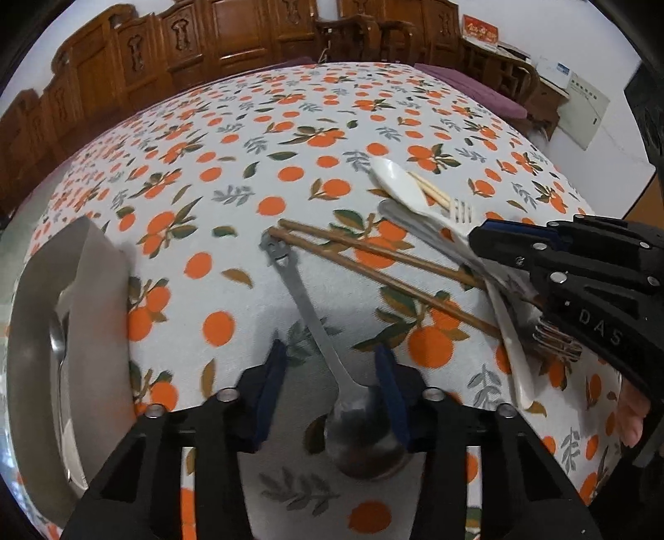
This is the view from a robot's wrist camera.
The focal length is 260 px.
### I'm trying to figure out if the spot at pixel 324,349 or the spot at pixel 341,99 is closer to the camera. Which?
The spot at pixel 324,349

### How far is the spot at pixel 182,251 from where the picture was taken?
~16.1 cm

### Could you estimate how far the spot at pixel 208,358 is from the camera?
~12.6 cm

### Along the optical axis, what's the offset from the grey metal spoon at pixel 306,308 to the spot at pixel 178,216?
~3.8 cm

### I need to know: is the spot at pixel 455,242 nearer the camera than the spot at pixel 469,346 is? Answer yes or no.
No

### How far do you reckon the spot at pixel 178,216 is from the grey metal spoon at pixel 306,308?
~13.8 cm

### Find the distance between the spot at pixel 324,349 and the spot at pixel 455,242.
~11.3 cm

